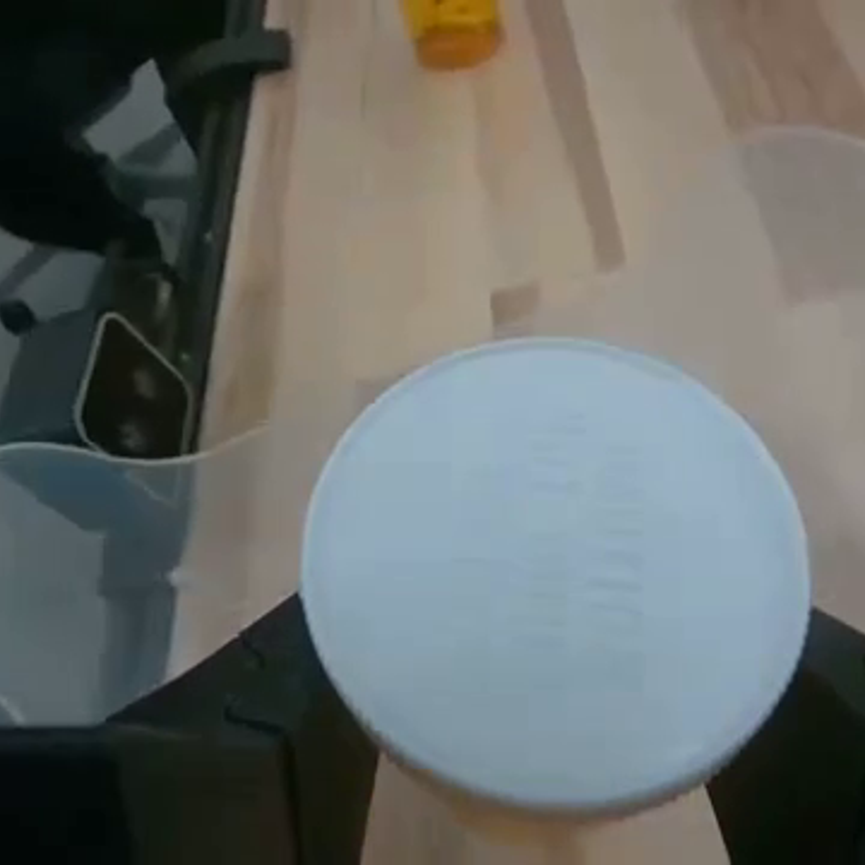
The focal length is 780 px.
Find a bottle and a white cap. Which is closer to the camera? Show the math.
Bottle: at (448, 34), depth ≈ 31.7 cm
White cap: at (556, 561), depth ≈ 6.3 cm
Comparison: 6.3 < 31.7
Answer: white cap
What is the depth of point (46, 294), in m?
1.635
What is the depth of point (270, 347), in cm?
26.2
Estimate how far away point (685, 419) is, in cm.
7.0
